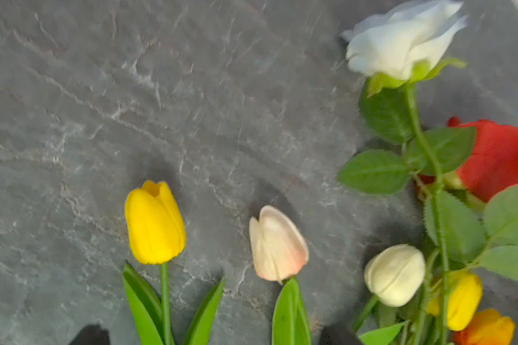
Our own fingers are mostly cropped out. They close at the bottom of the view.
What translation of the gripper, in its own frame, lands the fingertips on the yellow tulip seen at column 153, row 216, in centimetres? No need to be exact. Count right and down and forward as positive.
[-3, +4, +11]
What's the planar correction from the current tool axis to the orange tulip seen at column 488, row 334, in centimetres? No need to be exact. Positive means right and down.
[+22, +17]
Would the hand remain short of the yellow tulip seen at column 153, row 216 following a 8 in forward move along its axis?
No
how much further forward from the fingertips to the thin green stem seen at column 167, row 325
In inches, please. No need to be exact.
4
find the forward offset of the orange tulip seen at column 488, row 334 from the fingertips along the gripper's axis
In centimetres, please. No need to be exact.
13
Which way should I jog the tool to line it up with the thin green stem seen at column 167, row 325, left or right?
left
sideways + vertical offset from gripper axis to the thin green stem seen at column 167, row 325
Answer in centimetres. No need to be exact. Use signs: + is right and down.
[-3, +11]
